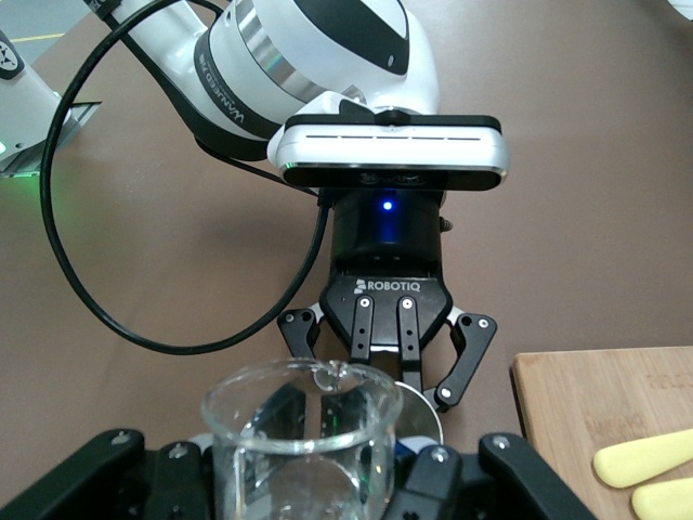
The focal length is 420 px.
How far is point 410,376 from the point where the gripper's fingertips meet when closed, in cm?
5.9

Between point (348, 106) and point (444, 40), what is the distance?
555 mm

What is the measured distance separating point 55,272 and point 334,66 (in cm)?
41.3

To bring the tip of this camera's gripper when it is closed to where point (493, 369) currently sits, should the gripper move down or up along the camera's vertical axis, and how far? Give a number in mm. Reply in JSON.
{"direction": "down", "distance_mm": 25}

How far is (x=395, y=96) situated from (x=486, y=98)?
0.359 meters

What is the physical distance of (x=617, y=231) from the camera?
39.4 centimetres

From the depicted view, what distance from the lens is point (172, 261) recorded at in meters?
0.452

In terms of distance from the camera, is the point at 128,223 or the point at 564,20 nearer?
the point at 128,223

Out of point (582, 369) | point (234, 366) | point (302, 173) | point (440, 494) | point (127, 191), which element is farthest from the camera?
point (127, 191)

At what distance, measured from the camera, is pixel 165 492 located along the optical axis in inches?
3.60

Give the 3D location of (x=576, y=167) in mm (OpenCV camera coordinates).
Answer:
(248, -103, 455)

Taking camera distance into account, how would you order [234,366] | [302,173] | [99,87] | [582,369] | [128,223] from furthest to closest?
[99,87] → [128,223] → [234,366] → [582,369] → [302,173]

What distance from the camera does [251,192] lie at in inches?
19.93

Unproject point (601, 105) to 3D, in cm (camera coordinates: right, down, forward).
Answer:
(31.4, -19.5, 51.7)

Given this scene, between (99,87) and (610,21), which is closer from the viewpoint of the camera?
(610,21)

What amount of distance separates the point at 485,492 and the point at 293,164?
147 mm

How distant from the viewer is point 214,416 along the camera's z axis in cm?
12.2

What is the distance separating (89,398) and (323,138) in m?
0.325

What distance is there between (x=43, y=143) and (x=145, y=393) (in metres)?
0.519

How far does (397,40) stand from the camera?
249 millimetres

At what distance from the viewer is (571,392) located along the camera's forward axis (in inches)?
11.40

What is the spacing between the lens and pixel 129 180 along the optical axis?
1.835 ft

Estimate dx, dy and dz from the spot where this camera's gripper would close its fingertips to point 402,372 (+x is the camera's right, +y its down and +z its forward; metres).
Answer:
(0.037, -0.005, 0.045)

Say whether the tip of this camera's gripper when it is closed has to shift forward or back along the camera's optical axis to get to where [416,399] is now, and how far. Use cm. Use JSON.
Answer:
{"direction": "forward", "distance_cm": 2.9}

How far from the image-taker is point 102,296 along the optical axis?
1.424 feet

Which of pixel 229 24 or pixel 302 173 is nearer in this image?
pixel 302 173

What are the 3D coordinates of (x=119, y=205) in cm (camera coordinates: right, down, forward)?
(-29.1, -7.2, 52.8)
